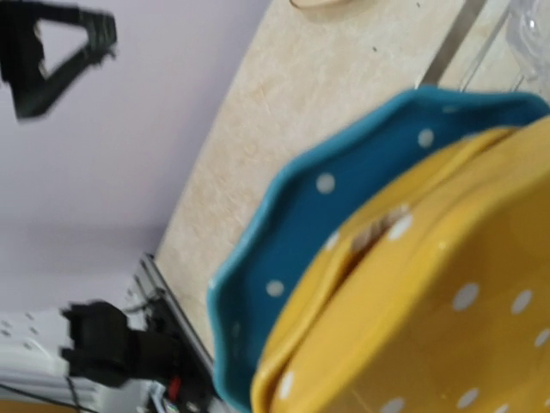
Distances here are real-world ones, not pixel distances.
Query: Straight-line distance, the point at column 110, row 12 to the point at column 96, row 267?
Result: 390 millimetres.
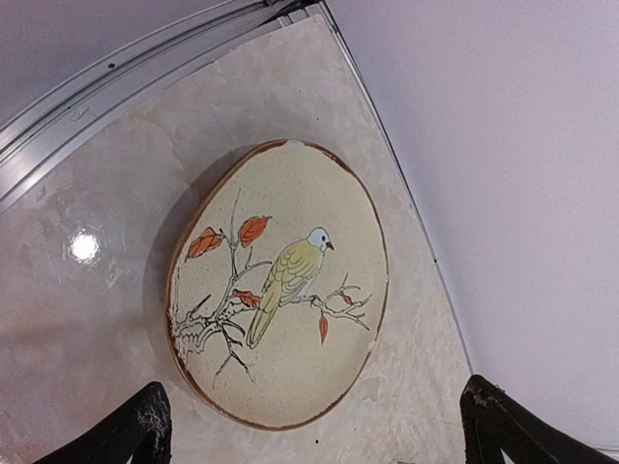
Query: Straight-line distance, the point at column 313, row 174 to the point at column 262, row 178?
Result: 44 millimetres.
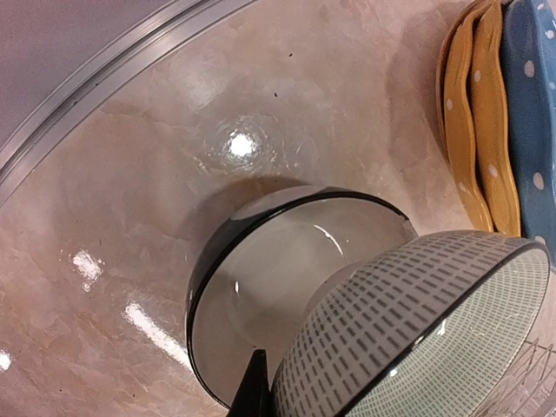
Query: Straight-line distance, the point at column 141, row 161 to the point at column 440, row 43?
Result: 216 millimetres.
